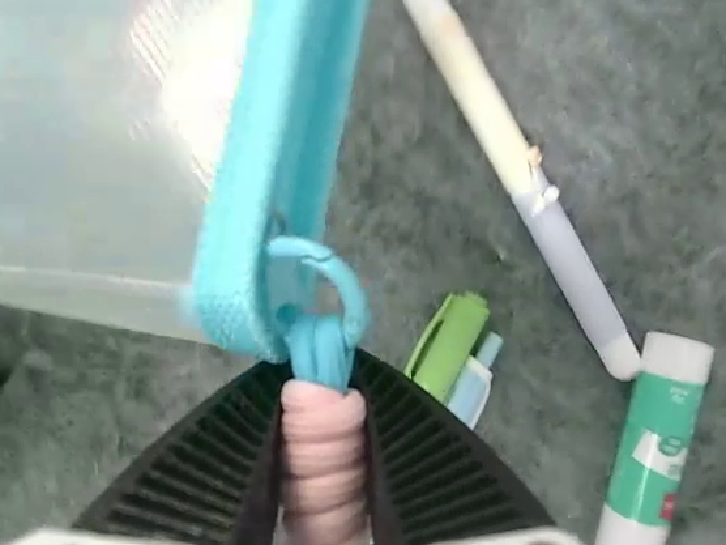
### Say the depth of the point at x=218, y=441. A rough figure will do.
4 in.

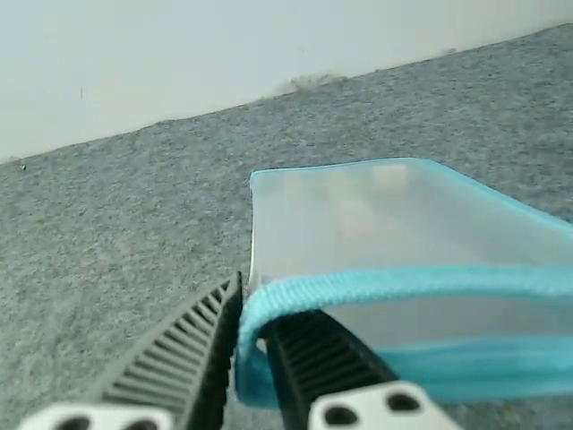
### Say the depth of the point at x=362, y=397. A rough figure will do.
3 in.

